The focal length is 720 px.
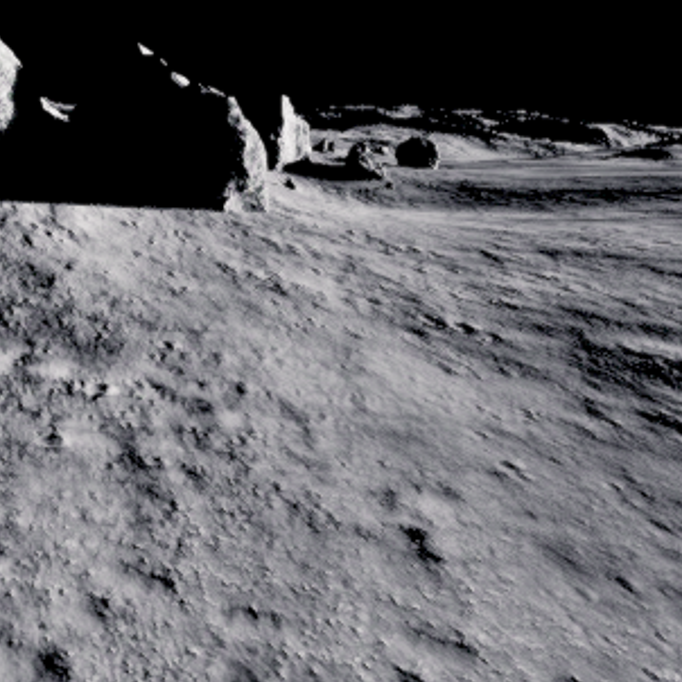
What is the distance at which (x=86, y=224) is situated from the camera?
28764 mm

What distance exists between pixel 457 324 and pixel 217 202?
17128 mm

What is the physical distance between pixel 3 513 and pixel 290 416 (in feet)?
22.5

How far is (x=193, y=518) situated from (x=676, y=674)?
6932mm

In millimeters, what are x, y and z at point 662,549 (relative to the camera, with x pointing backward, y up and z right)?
(-12720, -3438, 5086)

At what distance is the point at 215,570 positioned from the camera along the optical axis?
1035 centimetres

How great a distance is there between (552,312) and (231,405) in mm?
14126

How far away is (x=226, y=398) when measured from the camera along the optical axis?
53.5 feet

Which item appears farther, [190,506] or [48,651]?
[190,506]

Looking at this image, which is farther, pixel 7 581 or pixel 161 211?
pixel 161 211

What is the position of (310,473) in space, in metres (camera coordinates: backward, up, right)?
(-13.63, -2.51, -0.65)

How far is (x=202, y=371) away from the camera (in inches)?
691

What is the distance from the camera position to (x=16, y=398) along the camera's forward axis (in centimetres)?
1448

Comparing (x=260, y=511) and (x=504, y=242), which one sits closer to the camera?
(x=260, y=511)

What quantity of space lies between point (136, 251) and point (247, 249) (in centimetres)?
500

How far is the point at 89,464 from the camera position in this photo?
1252cm

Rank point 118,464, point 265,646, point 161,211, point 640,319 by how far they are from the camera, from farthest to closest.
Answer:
point 161,211
point 640,319
point 118,464
point 265,646

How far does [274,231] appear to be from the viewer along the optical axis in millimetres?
34113

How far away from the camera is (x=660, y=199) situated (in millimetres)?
68200

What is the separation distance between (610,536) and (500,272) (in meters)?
19.7

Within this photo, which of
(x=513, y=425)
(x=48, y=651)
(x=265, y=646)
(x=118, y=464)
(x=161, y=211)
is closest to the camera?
(x=48, y=651)

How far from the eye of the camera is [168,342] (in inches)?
749

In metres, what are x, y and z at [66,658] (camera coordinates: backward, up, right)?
(-8.14, -3.84, -3.32)
